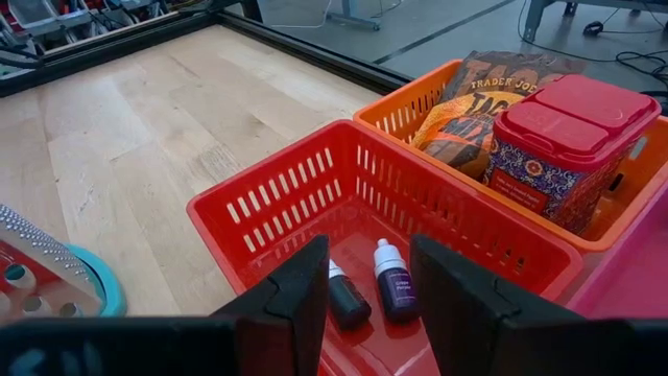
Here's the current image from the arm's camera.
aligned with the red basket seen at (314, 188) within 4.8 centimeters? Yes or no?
yes

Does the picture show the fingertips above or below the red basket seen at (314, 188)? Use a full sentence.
In the picture, the fingertips are below the red basket seen at (314, 188).

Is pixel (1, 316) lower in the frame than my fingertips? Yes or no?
Yes.

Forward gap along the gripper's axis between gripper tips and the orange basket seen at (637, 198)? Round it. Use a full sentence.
The axial distance from the jaws to the orange basket seen at (637, 198) is 4 centimeters.

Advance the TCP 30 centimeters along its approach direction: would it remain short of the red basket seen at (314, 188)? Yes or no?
no

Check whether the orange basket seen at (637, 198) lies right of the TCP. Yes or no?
yes

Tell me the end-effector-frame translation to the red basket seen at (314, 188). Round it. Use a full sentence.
Measured from the fingertips in gripper coordinates, the red basket seen at (314, 188) lies 2 centimeters left, 2 centimeters down and 11 centimeters forward.

